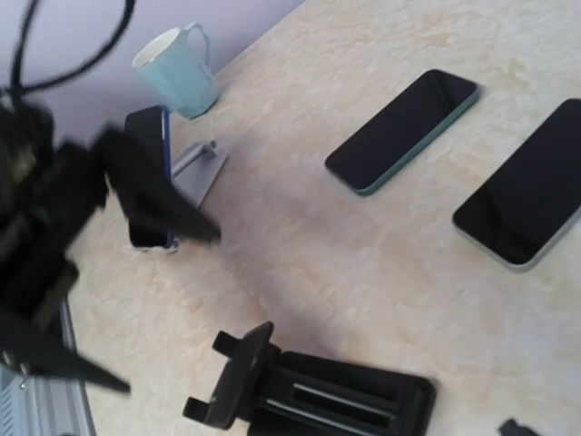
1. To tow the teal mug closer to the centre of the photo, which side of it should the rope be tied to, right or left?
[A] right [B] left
A
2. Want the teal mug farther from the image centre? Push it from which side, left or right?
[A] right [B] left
A
